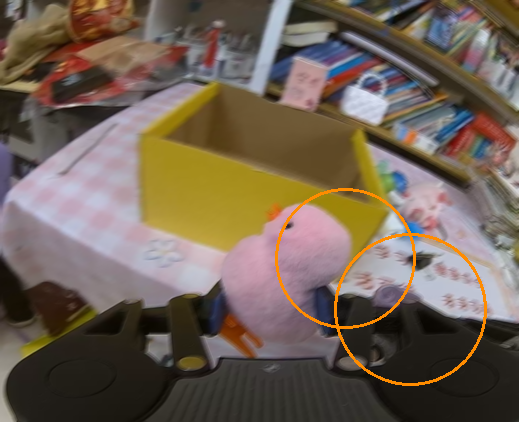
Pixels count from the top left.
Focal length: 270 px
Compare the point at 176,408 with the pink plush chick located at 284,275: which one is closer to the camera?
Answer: The point at 176,408.
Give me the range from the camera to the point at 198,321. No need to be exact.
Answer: 10 cm.
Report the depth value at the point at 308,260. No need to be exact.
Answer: 12 cm.
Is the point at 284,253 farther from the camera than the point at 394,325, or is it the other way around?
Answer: The point at 284,253.
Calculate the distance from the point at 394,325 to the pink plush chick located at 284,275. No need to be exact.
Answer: 5 cm.
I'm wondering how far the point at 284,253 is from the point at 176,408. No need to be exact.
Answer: 9 cm.
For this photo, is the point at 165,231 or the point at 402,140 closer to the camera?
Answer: The point at 165,231.
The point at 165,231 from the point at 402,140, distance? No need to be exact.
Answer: 70 cm.
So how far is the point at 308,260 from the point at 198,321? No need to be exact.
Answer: 6 cm.
